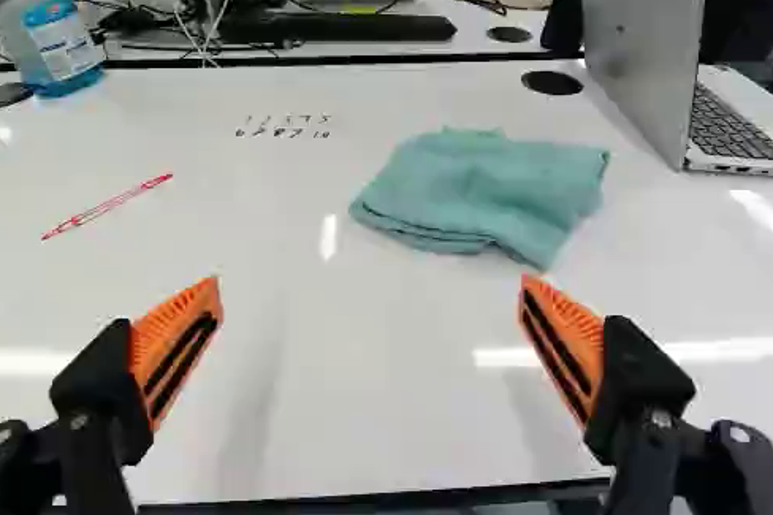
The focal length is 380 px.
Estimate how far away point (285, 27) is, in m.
0.690
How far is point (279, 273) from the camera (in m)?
0.293
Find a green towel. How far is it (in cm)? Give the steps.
Location: (485, 190)
Endpoints: (376, 175), (592, 213)
Apparent span = √((592 − 376)² + (213 − 175)²) = 219 px
Real span ≈ 20.3 cm
Distance = focal length × real span ÷ apparent span = 380 × 20.3 ÷ 219 = 35.2 cm
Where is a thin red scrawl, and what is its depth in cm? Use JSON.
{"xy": [108, 206], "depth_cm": 35.1}
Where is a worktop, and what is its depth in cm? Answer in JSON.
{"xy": [287, 333], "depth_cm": 25.3}
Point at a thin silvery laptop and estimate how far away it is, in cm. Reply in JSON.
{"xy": [643, 16], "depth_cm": 38.7}
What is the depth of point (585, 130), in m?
0.467
